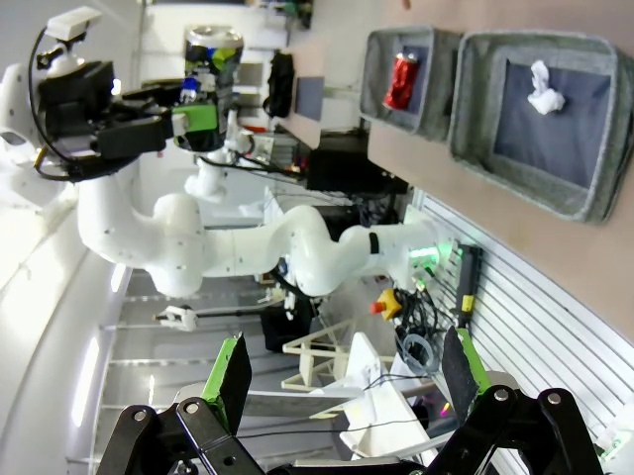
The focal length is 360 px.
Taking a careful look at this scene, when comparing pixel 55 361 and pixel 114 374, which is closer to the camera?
pixel 55 361

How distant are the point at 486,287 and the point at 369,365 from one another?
500mm

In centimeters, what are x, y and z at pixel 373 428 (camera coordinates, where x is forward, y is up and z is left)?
(107.1, -58.9, -18.9)

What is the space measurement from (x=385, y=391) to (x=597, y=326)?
67.8 centimetres

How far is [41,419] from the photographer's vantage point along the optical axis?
1.71 metres

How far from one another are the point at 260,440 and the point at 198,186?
221.8 cm

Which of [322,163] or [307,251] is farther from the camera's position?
[322,163]

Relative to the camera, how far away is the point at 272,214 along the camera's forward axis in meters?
2.60

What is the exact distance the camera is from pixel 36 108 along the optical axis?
0.802 ft

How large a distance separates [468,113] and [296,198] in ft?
8.23

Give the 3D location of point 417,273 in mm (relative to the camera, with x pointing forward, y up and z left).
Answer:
(948, -72, -272)

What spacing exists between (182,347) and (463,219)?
3.40 metres

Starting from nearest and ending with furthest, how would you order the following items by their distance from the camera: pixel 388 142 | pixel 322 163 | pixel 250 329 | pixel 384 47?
pixel 384 47 < pixel 388 142 < pixel 322 163 < pixel 250 329

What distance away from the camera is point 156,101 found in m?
0.32

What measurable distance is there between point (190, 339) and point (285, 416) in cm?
309.6

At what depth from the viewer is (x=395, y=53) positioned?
0.80 m

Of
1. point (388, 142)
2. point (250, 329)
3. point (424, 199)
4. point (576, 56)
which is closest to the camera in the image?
point (576, 56)

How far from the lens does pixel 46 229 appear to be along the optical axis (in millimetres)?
2186

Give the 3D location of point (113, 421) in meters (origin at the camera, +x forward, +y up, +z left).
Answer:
(2.463, -1.449, 1.678)

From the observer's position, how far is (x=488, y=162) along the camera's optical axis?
554mm

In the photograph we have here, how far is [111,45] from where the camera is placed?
136.16 inches

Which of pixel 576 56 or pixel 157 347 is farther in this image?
pixel 157 347

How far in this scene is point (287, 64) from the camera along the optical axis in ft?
7.32
